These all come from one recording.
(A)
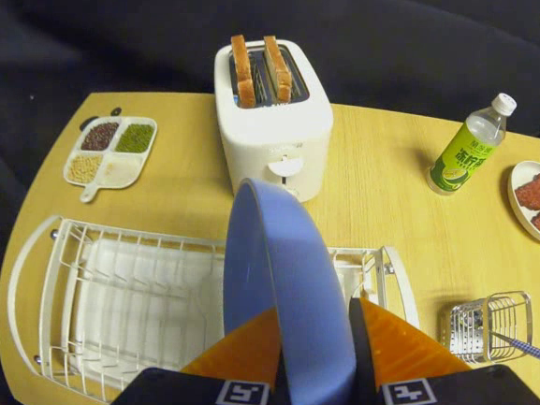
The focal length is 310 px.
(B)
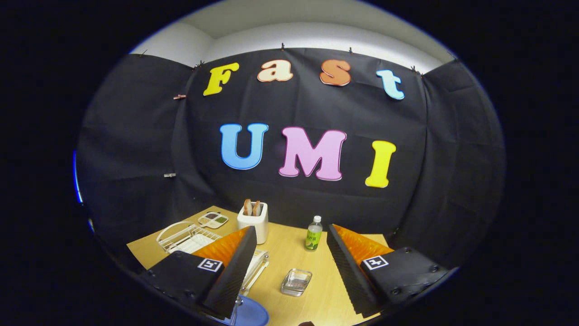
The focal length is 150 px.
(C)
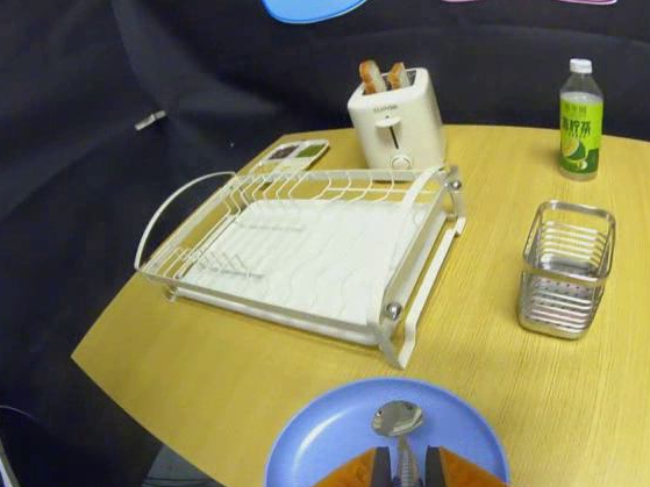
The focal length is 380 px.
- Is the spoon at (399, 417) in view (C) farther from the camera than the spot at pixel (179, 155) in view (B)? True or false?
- false
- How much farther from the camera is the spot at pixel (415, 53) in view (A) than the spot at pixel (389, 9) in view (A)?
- ~8.0cm
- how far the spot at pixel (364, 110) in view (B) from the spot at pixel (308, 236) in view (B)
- ~77.5cm
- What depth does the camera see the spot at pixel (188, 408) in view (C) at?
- ~36.8cm
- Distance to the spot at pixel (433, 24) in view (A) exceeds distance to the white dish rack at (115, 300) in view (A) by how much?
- ~8.2cm
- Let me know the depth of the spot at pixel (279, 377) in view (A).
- ~7.9cm
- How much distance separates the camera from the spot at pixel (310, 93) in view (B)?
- ~72.5cm
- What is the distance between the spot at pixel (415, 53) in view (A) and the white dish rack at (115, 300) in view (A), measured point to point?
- ~66.4cm
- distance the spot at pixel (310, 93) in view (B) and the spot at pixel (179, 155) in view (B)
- ~103.5cm
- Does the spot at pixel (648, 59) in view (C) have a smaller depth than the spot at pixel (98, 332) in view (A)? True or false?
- false
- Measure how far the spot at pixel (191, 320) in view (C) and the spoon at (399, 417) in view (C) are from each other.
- ~34.6cm
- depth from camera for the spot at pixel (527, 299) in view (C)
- ~27.8cm
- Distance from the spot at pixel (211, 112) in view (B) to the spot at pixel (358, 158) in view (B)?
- ~98.8cm
